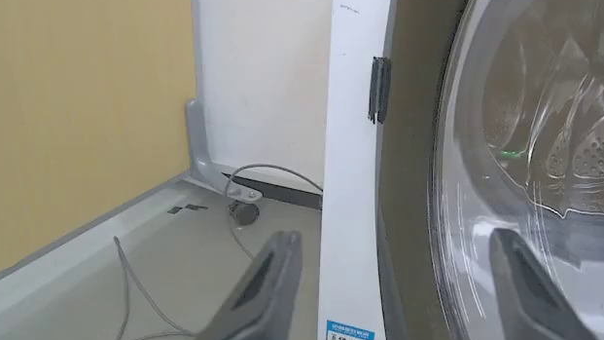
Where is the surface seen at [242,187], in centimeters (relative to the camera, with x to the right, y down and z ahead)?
(-14.5, 4.7, 123.6)

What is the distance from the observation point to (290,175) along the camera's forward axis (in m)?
1.23

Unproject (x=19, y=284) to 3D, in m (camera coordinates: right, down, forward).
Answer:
(-0.498, 0.208, 0.937)

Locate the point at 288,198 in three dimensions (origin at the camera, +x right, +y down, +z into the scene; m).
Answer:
(-0.035, 0.075, 1.250)

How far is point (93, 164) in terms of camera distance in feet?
3.34

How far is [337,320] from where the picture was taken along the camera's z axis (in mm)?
636

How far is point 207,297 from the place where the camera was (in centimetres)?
93.3

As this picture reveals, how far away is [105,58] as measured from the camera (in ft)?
3.25

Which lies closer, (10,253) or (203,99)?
(10,253)

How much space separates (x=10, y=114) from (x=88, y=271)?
33.4cm

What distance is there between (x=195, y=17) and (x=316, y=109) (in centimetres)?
33.4

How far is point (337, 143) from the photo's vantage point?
535 millimetres

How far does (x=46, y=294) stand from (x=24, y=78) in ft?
1.27

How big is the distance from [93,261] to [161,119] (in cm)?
33.1

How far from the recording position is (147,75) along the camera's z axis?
3.563 ft

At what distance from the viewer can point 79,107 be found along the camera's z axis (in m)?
0.97

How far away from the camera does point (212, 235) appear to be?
3.729ft

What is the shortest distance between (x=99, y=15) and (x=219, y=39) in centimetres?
27.8

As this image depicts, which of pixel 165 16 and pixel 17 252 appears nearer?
pixel 17 252

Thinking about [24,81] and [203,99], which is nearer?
[24,81]

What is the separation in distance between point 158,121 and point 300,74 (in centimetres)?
32.4
